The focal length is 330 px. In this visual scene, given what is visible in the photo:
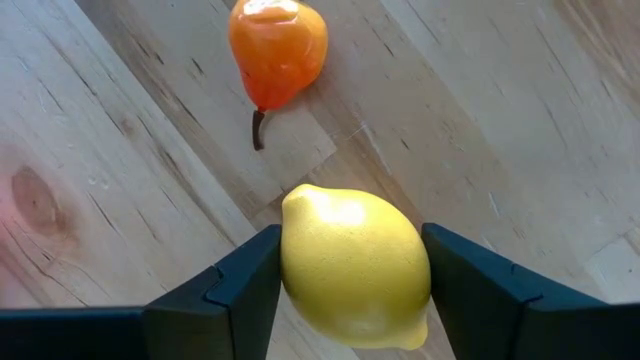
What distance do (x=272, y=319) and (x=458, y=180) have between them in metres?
0.080

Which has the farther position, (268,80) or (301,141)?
(301,141)

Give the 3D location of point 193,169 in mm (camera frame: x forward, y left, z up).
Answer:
(126, 52, 4)

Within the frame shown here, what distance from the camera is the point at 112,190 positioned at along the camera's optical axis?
0.129 metres

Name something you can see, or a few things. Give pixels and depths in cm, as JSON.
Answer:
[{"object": "orange pear-shaped fruit", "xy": [277, 45], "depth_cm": 9.5}, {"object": "yellow lemon", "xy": [356, 265], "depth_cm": 8.4}]

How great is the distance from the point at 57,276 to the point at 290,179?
108 millimetres

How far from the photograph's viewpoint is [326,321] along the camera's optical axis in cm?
8.7

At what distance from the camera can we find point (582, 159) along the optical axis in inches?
4.55

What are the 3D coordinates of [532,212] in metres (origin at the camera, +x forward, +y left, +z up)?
(0.118, -0.076, -0.012)

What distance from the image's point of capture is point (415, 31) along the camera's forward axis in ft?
0.380

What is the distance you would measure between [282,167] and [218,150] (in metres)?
0.026

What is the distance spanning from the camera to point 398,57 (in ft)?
0.384

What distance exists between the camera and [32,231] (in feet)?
0.436

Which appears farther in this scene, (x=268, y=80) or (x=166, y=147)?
(x=166, y=147)

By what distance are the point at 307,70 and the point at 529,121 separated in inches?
3.21

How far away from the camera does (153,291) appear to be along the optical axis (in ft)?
0.432

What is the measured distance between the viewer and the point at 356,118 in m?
0.120
